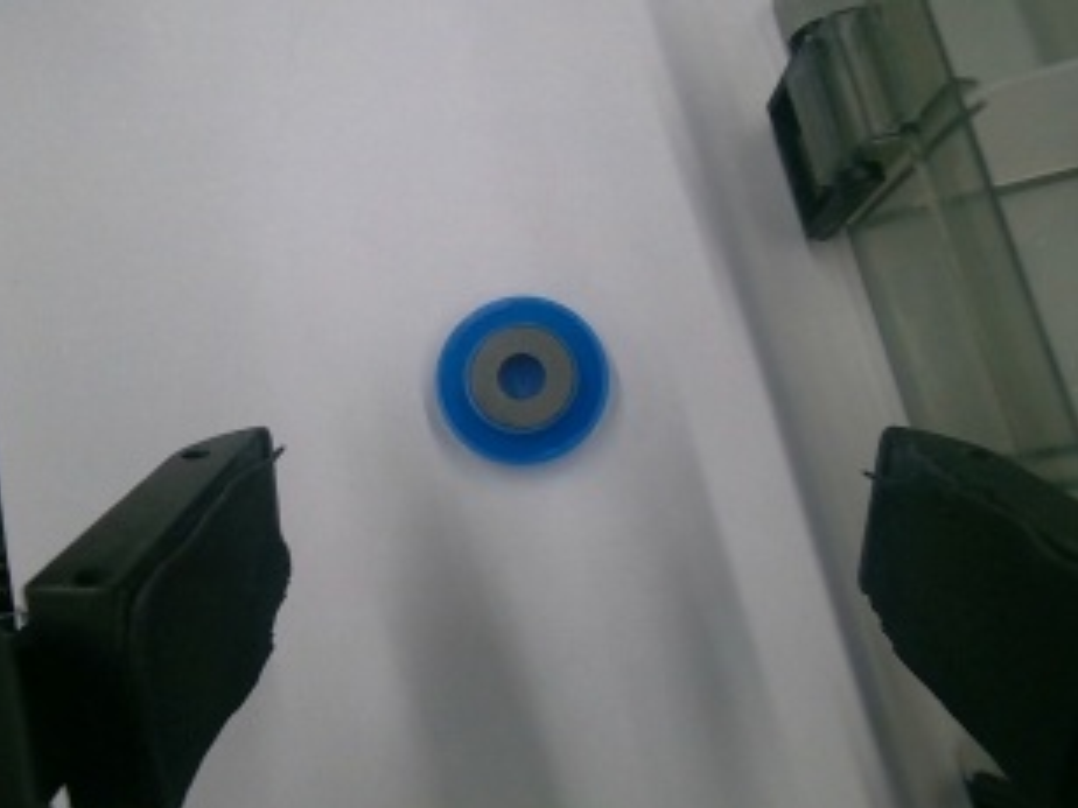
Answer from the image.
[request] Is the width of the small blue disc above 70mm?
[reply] No
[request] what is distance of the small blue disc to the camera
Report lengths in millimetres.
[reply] 130
